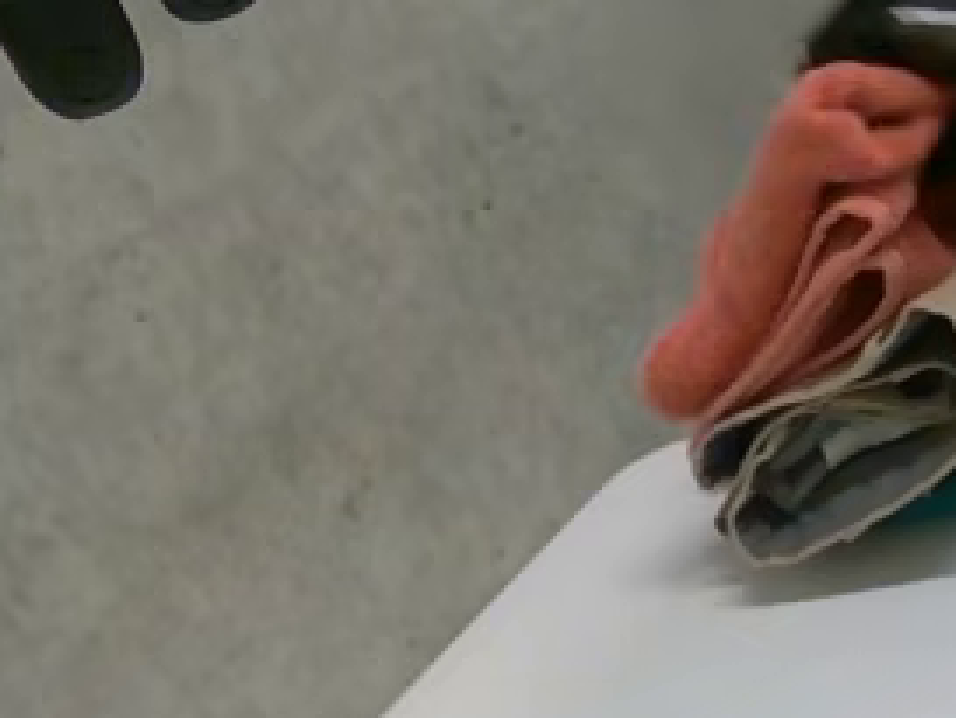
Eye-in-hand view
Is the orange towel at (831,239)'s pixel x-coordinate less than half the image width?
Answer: no
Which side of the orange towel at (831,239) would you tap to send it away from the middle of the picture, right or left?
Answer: left
